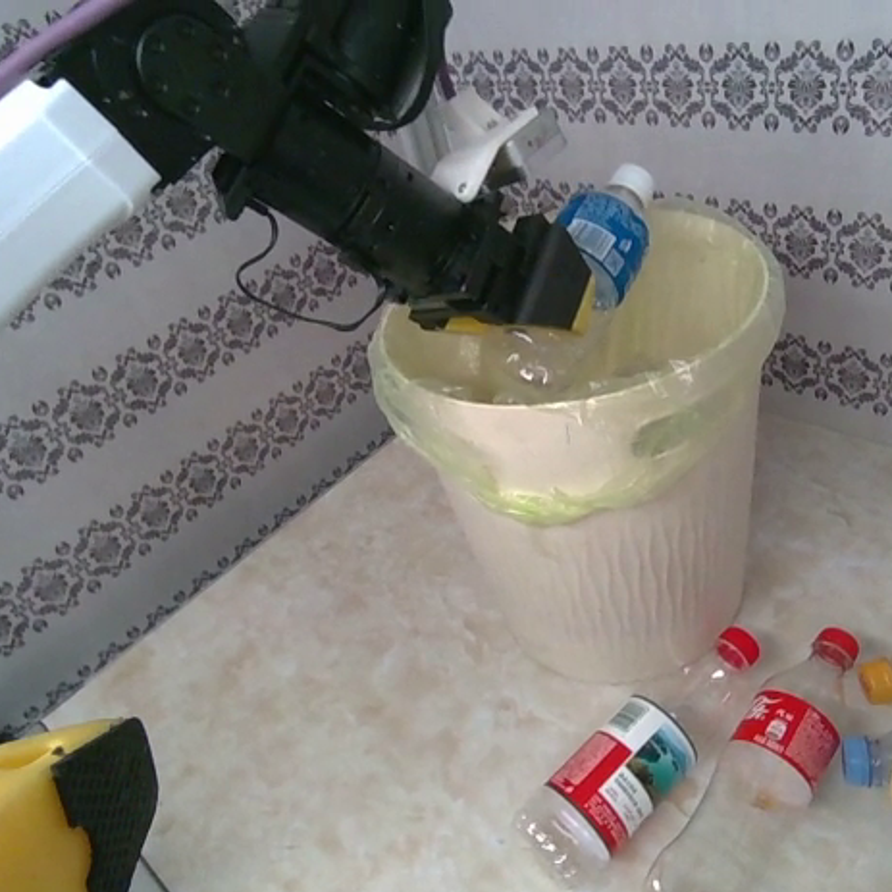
depth from camera for the bin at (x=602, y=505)
No need to be exact.
45 centimeters
Exercise: find the lateral displacement from the fingertips to the bin. No need to be exact.
5 centimeters right
